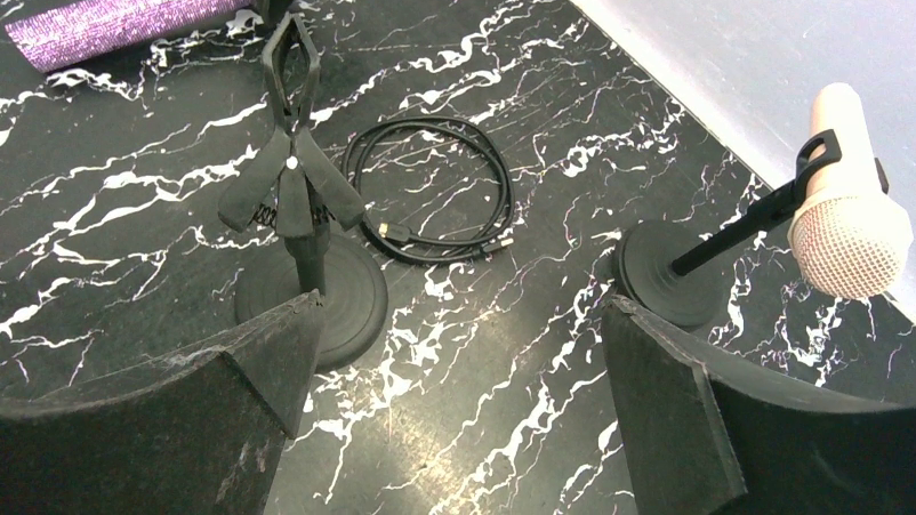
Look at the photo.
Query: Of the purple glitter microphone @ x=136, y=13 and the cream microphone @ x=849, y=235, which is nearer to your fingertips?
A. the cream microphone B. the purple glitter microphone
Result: A. the cream microphone
